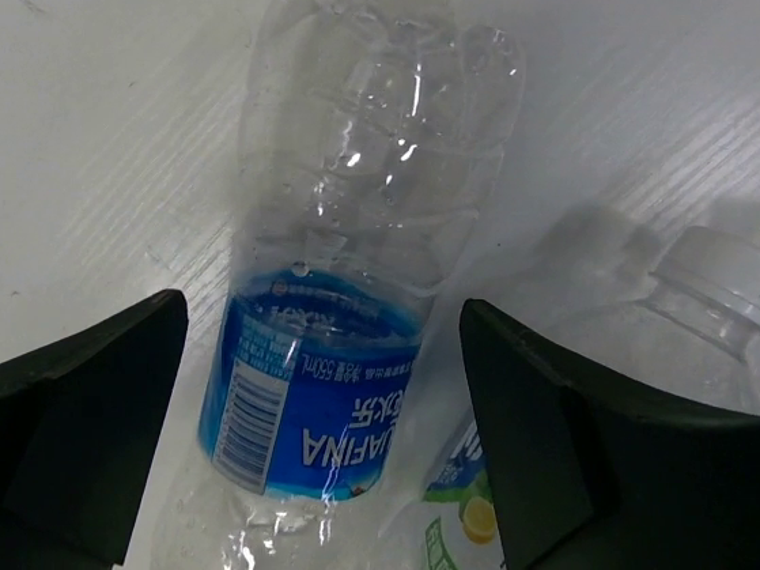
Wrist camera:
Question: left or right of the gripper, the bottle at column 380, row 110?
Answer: right

